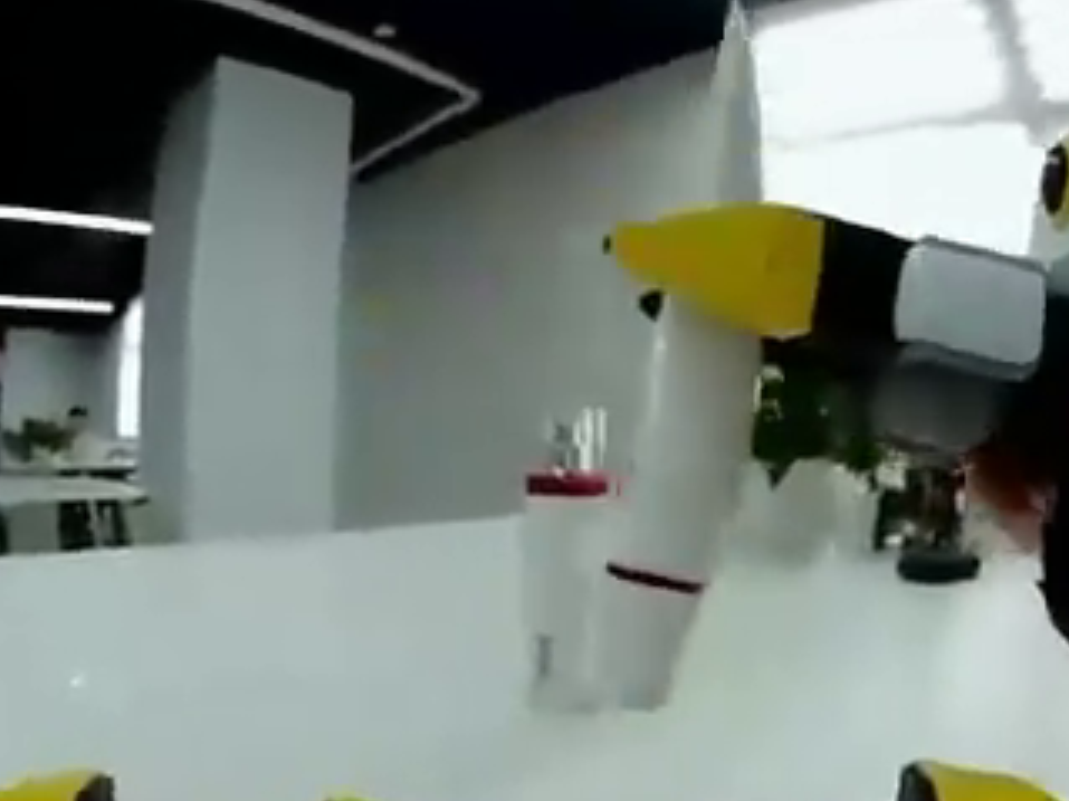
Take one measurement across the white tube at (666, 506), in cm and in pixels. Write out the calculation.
True size ≈ 2.4 cm
Edge pixels: (629, 499), (724, 519)
Size in pixels = sqrt((724 - 629)^2 + (519 - 499)^2) = 97 px
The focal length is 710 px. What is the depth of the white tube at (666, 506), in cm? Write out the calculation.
Depth = focal length * true size / size in pixels = 710 * 2.4 / 97 = 17.6 cm
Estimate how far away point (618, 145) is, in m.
2.806
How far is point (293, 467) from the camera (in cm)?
285.0
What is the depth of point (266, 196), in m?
2.727
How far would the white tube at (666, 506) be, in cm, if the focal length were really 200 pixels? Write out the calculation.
Depth = focal length * true size / size in pixels = 200 * 2.4 / 97 = 4.9 cm
